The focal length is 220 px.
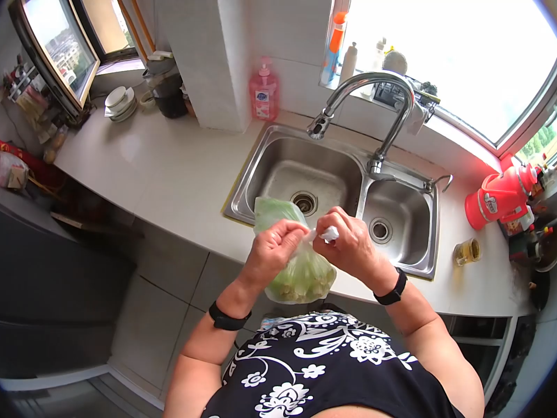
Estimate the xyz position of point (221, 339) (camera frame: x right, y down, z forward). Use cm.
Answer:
(-9.2, 21.8, 29.9)

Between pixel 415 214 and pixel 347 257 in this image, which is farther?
pixel 415 214

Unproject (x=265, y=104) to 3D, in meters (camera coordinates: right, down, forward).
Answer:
(-0.044, -0.372, 0.700)

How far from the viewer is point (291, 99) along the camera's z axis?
772mm

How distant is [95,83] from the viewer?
92.3cm

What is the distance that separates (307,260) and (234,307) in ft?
0.45

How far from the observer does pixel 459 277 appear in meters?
0.58

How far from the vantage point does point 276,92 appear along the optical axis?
26.22 inches

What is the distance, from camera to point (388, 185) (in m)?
0.83

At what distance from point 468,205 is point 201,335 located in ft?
3.46

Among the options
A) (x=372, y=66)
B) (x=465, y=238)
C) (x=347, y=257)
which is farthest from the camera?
(x=465, y=238)

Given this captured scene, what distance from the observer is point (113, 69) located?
33.95 inches

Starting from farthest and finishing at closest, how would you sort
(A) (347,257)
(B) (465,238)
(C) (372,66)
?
1. (B) (465,238)
2. (C) (372,66)
3. (A) (347,257)

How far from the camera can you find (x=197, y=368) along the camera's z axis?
10.10 inches

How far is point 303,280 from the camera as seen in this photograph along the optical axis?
0.33 metres

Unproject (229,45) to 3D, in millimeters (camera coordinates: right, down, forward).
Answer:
(-127, -432, 434)

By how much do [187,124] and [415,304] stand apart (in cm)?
94.2

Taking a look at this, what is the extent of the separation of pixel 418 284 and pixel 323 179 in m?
0.58

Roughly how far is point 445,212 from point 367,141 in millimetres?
441

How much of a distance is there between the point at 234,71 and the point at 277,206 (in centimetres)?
41.3

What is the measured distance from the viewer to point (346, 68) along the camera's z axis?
56.5 cm
